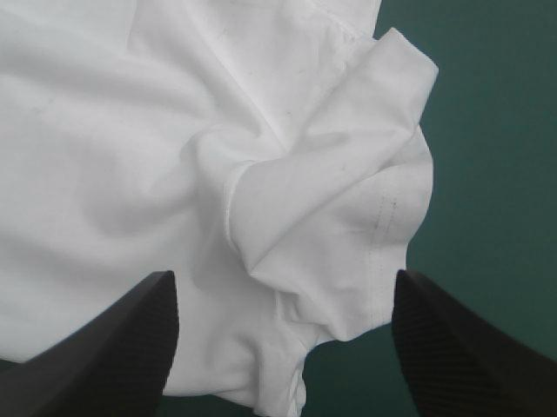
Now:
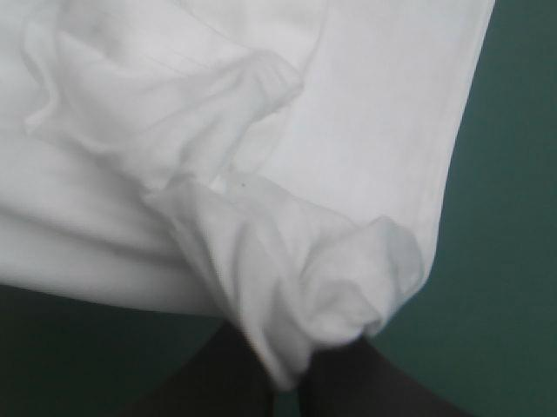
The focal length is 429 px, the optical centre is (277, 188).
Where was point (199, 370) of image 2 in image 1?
on the gripper
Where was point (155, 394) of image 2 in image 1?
on the gripper
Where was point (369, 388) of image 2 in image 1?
on the gripper
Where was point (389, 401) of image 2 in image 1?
on the gripper
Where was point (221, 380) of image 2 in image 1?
on the gripper
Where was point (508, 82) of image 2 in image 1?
[446, 39]
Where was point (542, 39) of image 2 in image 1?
out of view
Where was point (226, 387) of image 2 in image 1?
on the gripper
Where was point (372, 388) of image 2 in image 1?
on the gripper
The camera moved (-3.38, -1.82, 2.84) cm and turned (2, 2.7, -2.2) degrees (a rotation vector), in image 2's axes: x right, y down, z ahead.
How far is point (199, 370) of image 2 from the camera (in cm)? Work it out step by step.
Same point in image 1: it moves with the camera, so can't triangulate
Depth ≈ 7.3 cm
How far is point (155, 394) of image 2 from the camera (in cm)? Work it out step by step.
Same point in image 1: it moves with the camera, so can't triangulate
Depth ≈ 6.5 cm
